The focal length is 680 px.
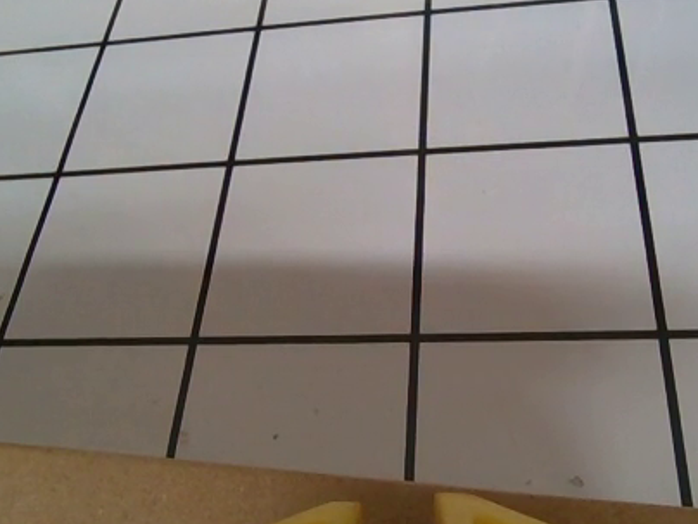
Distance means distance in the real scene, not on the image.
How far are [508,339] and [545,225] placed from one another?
5.8 cm

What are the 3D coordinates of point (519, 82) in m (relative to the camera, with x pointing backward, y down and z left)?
(-0.346, -0.091, -0.087)

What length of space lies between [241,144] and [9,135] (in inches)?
5.73

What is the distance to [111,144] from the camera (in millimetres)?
383

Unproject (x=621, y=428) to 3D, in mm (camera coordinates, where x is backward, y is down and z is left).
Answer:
(-250, 62, -103)

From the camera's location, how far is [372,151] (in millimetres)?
343

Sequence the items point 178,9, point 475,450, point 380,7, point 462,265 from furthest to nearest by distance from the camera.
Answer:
point 178,9
point 380,7
point 462,265
point 475,450

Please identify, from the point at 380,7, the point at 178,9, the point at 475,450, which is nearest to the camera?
the point at 475,450

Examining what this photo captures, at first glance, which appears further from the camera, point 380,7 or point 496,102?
point 380,7

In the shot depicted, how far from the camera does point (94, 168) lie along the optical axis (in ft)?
1.235

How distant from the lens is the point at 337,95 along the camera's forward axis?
36.7 cm

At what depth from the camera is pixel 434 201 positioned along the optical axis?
1.049 feet

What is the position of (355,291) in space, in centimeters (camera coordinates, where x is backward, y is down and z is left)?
(-30.4, 1.3, -0.3)

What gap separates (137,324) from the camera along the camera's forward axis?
319mm

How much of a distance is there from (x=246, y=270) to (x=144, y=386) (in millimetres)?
69

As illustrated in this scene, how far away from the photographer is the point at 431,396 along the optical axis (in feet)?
0.891

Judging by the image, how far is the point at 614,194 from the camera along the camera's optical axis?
0.302 m

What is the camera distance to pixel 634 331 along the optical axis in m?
0.268

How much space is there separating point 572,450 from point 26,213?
297 millimetres

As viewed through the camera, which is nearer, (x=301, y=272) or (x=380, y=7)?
(x=301, y=272)

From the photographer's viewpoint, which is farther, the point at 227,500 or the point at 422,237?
the point at 422,237

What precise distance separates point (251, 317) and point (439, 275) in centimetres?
8.6

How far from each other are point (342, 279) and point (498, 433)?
0.098m
